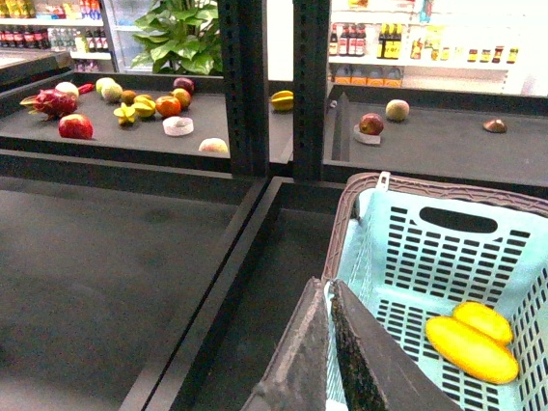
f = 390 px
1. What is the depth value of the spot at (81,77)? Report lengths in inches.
71 inches
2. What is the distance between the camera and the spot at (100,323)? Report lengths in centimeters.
62 centimeters
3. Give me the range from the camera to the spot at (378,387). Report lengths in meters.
0.06 meters
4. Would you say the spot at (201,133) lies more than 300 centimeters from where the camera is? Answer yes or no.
No
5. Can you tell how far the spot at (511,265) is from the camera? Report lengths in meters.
0.55 meters
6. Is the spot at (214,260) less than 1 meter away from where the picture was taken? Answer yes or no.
Yes
